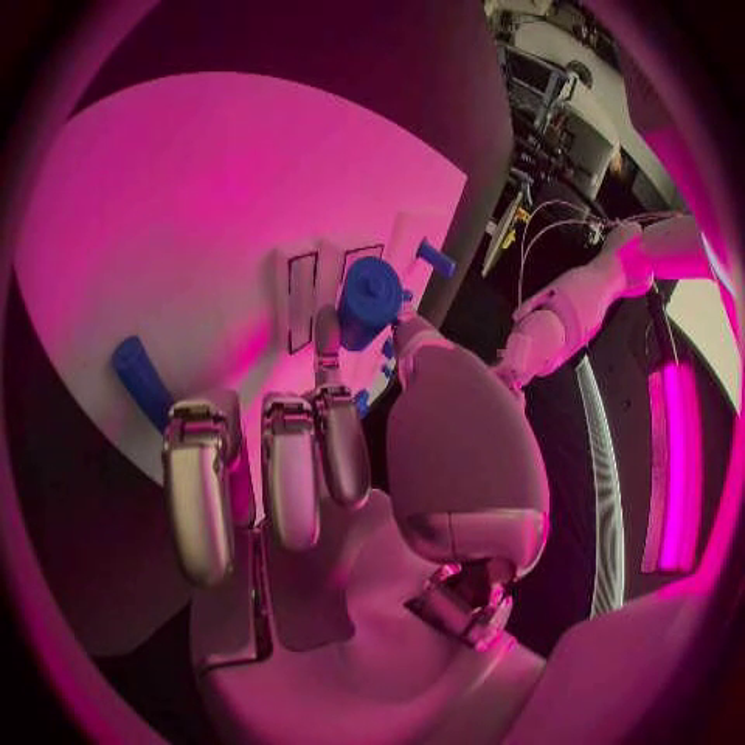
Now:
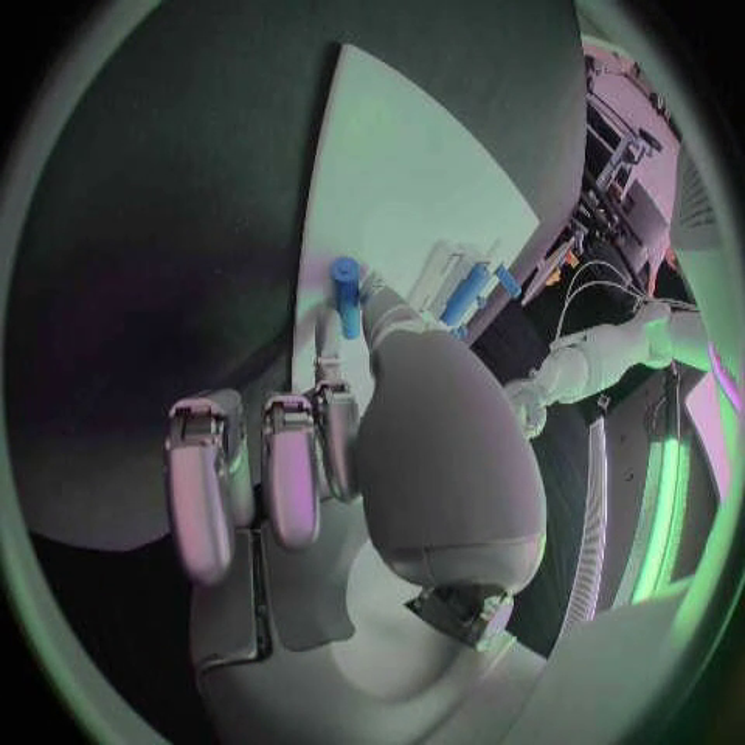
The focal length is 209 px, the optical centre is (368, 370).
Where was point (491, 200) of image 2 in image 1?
[353, 155]
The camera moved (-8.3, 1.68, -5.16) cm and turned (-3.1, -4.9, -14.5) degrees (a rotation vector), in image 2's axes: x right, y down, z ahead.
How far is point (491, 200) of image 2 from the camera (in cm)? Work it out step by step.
Match in image 1: (353, 155)
Lens distortion: too large to triangulate
Depth by eye ≈ 14.2 cm
